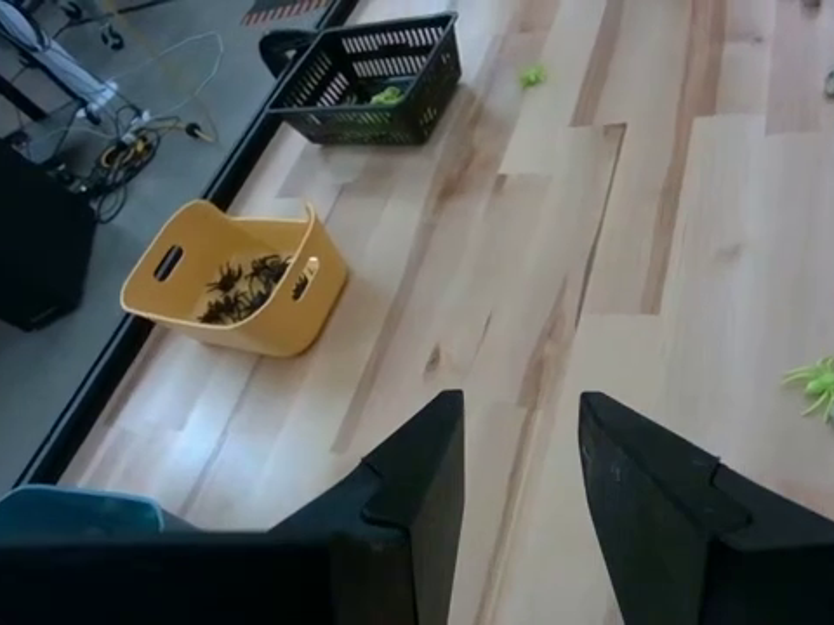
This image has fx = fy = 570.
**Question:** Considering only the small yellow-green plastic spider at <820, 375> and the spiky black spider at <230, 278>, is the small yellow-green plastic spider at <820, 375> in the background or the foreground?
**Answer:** the foreground

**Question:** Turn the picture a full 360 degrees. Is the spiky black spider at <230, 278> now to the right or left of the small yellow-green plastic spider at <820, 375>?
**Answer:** left

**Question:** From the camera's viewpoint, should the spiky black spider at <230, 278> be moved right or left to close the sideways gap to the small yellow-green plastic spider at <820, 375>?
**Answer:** right

